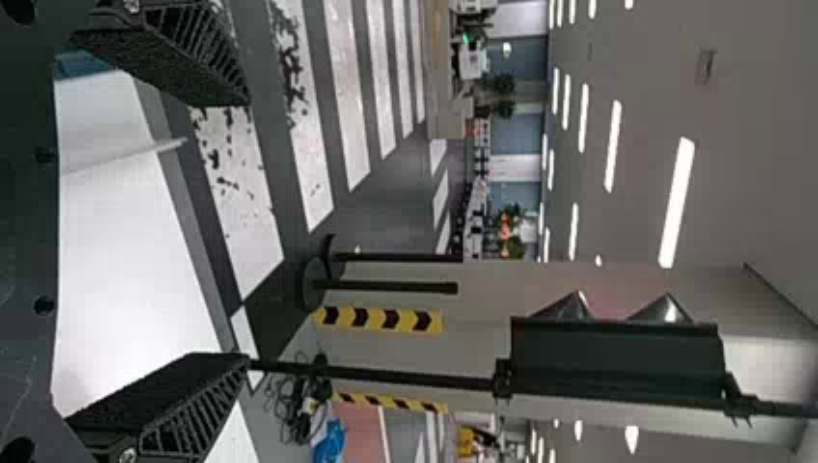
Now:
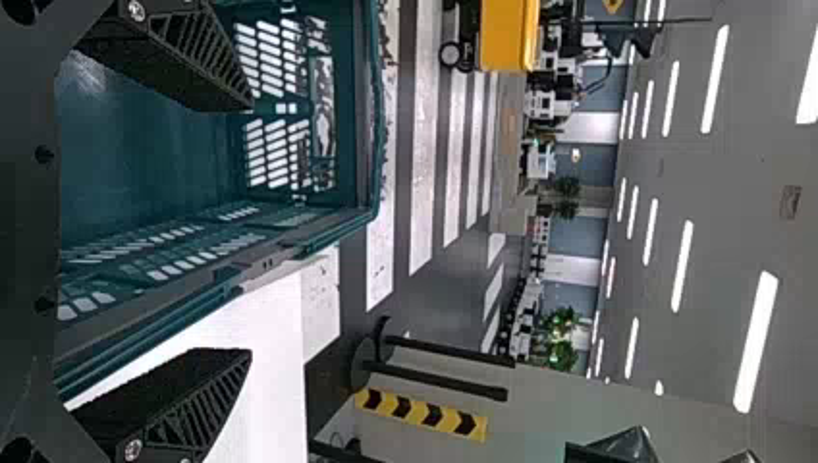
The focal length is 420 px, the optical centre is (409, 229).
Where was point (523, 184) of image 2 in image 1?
[458, 86]
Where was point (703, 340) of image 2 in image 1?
[633, 212]
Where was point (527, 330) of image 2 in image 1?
[478, 231]
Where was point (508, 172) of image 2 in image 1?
[440, 75]
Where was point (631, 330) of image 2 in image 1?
[572, 216]
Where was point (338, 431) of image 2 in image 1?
[301, 349]
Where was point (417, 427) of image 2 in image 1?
[377, 332]
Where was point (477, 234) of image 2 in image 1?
[415, 142]
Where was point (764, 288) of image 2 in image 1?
[683, 154]
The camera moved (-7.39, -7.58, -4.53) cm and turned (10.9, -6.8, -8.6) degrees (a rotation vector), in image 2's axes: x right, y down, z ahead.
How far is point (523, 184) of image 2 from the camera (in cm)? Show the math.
In image 1: (458, 86)
Lens distortion: small
With the camera's turn undone = (458, 86) rotated by (-10.9, 6.8, 8.6) degrees = (521, 181)
Shift in y = 181 − 184 = -3 px, too small to triangulate
Depth by eye ≈ 922.1 cm
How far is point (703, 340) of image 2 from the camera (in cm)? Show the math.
In image 1: (633, 212)
Lens distortion: small
With the camera's turn undone = (633, 212) rotated by (-10.9, 6.8, 8.6) degrees = (701, 335)
Shift in y = 335 − 340 = -5 px, too small to triangulate
Depth by eye ≈ 452.8 cm
